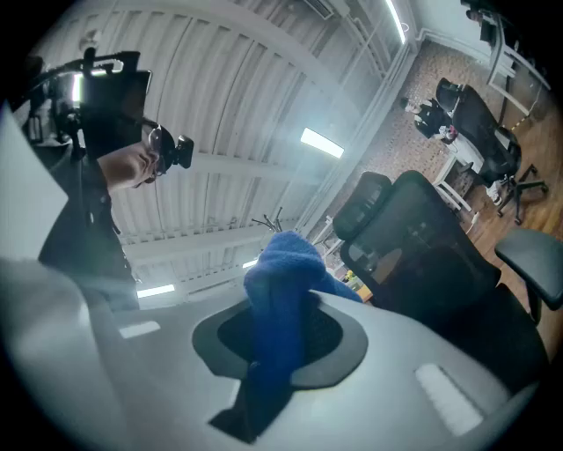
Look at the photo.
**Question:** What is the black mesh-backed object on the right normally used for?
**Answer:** It is a chair, used for sitting on.

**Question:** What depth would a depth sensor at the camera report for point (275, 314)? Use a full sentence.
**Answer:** The estimated depth of point (275, 314) from the camera is 7.4 cm.

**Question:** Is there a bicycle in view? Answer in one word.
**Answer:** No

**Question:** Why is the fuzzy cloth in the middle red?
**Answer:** It's not red; it's blue.

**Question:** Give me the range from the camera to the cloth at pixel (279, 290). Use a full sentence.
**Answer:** The distance from the camera to the cloth at pixel (279, 290) comes out to 7.7 cm.

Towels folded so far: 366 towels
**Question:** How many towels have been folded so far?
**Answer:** 366 towels

